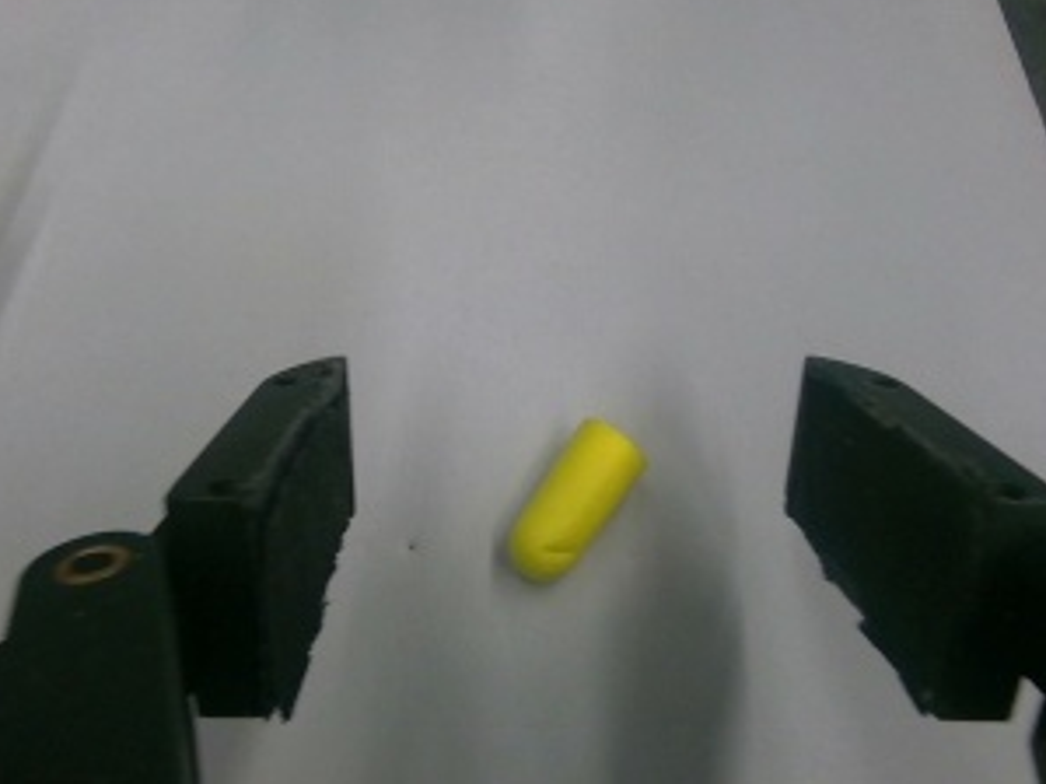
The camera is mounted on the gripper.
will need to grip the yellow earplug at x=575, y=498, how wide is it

My estimate is 0.011m.

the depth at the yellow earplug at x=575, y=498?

Close to 0.116m.

